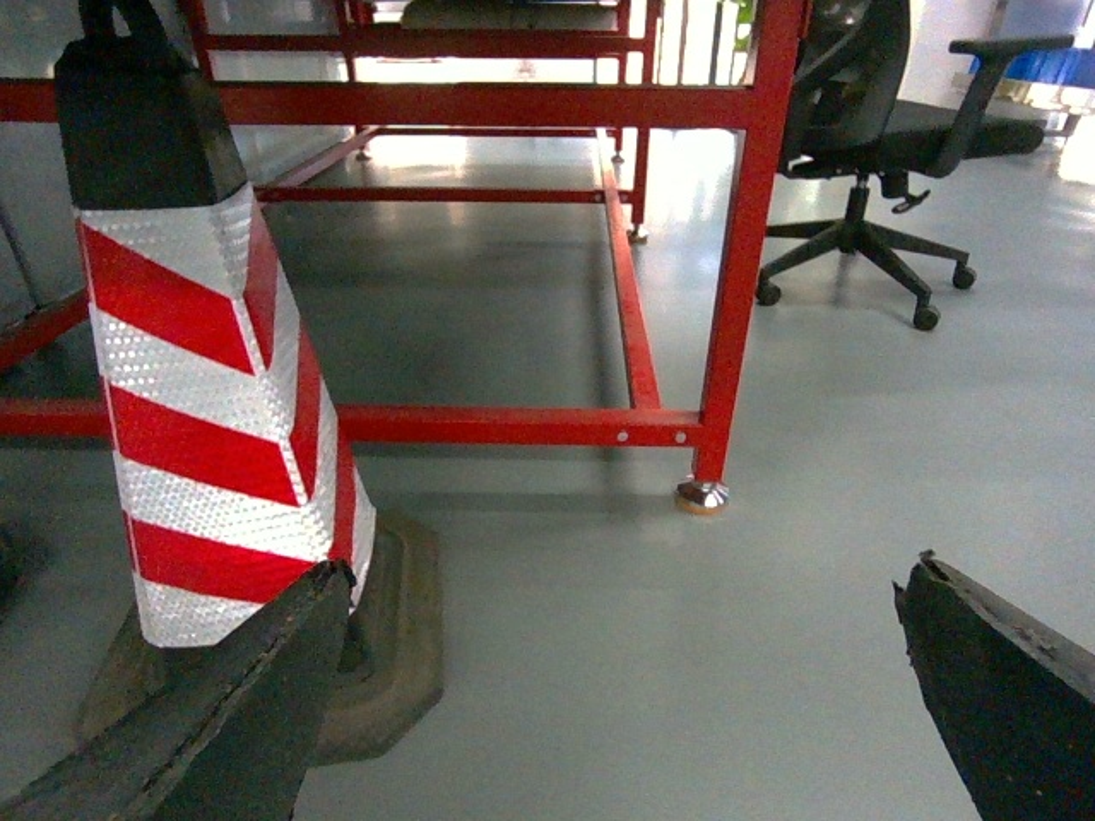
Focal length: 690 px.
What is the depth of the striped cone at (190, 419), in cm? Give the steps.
Actual size ≈ 20.0 cm
Opposite edges: (113, 432), (329, 397)
Size in the image = √((329 - 113)² + (432 - 397)²) = 219 px
Depth = focal length × actual size / size in the image = 690 × 20.0 / 219 = 63.0 cm
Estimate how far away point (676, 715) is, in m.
0.731
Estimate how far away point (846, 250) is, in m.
1.787
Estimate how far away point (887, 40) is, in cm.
138.5
